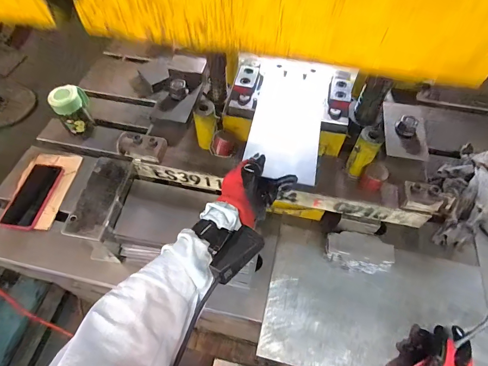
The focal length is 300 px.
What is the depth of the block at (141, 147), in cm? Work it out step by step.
Edges: (116, 142), (165, 151)
Real span ~ 9.7 cm
Span in the image = sqrt((165 - 116)**2 + (151 - 142)**2) = 50 px
Depth = focal length * real span / span in the image = 300 * 9.7 / 50 = 58.2 cm
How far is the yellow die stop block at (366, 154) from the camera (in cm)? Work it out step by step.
Edges: (376, 126), (352, 177)
Real span ~ 10.1 cm
Span in the image = sqrt((376 - 352)**2 + (177 - 126)**2) = 56 px
Depth = focal length * real span / span in the image = 300 * 10.1 / 56 = 54.1 cm
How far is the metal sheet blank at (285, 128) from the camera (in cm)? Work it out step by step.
Edges: (291, 71), (277, 177)
Real span ~ 19.7 cm
Span in the image = sqrt((291 - 277)**2 + (177 - 71)**2) = 107 px
Depth = focal length * real span / span in the image = 300 * 19.7 / 107 = 55.2 cm
